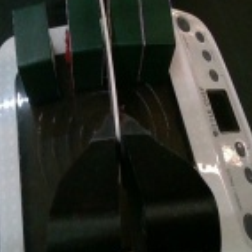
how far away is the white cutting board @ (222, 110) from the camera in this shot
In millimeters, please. 231 millimeters
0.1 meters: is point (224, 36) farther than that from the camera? yep
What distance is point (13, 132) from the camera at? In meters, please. 0.208 meters
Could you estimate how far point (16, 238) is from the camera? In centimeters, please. 18.5 centimeters
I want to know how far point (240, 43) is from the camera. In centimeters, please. 27.3 centimeters
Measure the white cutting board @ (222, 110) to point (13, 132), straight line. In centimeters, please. 16.6 centimeters
